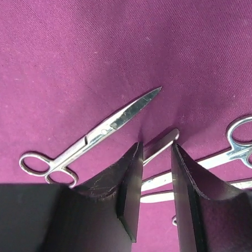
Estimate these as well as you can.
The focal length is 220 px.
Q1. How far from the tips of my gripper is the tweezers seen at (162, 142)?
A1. The gap from the gripper tips to the tweezers seen at (162, 142) is around 0.007m.

